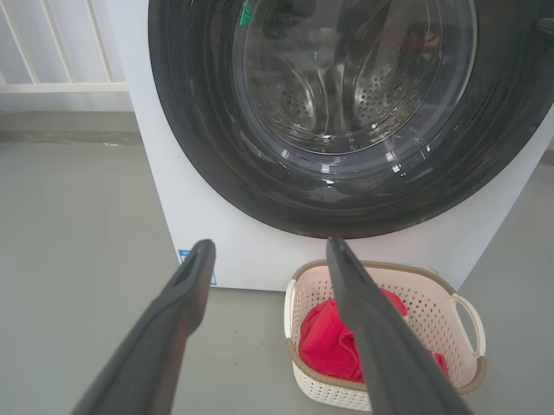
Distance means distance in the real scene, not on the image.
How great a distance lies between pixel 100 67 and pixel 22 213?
1.934ft

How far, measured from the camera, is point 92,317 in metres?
0.56

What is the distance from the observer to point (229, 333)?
1.778 feet

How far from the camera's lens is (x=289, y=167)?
42.9 cm

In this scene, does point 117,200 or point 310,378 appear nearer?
point 310,378

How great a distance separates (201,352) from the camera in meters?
0.51

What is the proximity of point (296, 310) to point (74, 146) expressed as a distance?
1.24m

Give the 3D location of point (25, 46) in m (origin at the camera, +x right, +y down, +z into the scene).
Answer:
(-0.947, -0.607, 0.971)

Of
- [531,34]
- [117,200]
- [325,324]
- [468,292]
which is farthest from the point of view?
[117,200]

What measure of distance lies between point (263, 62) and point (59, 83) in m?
1.13

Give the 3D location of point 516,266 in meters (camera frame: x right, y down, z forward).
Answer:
(0.584, 0.145, 0.681)

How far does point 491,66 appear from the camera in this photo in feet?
0.99

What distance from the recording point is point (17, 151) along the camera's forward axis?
114.2cm

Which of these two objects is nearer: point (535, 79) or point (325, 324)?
point (535, 79)

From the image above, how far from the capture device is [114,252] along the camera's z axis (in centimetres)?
70.2

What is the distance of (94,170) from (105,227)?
36.4 centimetres

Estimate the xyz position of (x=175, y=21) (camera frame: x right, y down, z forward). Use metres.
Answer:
(-0.107, -0.198, 0.285)

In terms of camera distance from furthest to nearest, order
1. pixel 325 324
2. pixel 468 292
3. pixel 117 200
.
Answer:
pixel 117 200
pixel 468 292
pixel 325 324

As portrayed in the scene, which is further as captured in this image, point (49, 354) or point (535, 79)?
point (49, 354)

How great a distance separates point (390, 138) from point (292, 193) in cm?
16.2

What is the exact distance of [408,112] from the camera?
0.38 meters

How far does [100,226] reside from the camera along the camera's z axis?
772 mm

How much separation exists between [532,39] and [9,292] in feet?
3.26
